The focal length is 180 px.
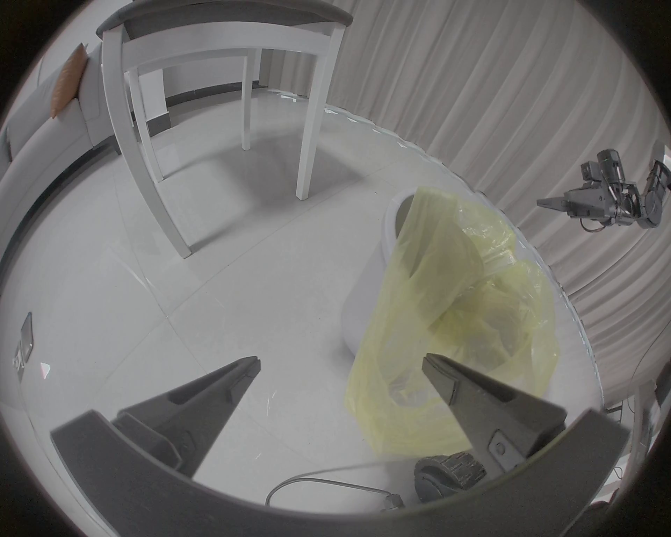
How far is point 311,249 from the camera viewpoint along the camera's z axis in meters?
0.41

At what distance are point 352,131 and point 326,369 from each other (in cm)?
120.7

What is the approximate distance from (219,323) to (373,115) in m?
1.57

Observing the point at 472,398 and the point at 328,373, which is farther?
the point at 328,373

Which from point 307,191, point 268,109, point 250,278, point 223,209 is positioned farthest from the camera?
point 268,109

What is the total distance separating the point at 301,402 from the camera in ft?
0.83

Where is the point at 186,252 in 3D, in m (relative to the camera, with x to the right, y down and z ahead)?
(-0.317, -0.035, 0.314)

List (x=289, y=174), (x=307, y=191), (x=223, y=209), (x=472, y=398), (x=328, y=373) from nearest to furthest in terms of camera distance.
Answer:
(x=472, y=398) < (x=328, y=373) < (x=223, y=209) < (x=307, y=191) < (x=289, y=174)

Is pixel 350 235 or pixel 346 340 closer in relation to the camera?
pixel 346 340

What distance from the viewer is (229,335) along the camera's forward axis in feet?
0.91

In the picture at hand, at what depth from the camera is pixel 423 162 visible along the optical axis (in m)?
0.97

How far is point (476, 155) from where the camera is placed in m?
0.86

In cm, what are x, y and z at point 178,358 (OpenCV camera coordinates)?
(-27.2, 15.4, 22.9)

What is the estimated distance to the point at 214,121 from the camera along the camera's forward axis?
69.3cm

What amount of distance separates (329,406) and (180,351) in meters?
0.28

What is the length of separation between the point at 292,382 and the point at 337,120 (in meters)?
1.46

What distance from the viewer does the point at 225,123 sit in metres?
0.70

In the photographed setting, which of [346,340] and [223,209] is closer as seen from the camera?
[346,340]

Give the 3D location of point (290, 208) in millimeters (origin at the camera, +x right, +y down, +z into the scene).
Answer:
(-122, -163, 465)

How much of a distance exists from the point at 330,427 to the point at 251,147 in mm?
891

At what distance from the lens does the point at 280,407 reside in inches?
9.49

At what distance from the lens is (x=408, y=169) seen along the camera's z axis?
82.0 cm

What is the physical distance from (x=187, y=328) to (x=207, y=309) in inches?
2.03
